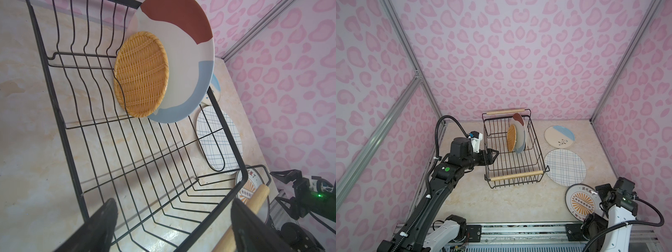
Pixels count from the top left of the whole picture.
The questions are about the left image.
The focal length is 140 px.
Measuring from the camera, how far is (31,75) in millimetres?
302

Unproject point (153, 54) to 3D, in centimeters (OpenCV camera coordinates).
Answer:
(-3.2, -14.5, 31.0)

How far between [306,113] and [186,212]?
649 mm

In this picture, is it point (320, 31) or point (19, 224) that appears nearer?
point (19, 224)

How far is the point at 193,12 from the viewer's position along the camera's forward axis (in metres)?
0.26

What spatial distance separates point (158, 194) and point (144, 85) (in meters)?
0.25

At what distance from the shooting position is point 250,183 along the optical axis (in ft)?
1.82

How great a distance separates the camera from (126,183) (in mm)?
322

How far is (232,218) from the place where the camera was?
0.09 meters

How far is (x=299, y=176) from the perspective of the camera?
447mm

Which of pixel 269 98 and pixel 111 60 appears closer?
pixel 111 60

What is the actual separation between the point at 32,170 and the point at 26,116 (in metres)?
0.10

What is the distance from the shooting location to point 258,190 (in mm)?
246

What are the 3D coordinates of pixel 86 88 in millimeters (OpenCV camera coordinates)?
(-196, -85, 348)

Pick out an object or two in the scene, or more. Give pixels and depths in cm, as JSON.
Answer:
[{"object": "woven-look plate", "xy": [142, 74], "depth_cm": 33.8}, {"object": "colour-blocked plate", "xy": [190, 56], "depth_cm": 27.9}]

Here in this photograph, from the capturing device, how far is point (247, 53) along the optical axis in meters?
0.75

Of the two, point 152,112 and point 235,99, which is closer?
point 152,112

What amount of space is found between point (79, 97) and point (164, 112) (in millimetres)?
200
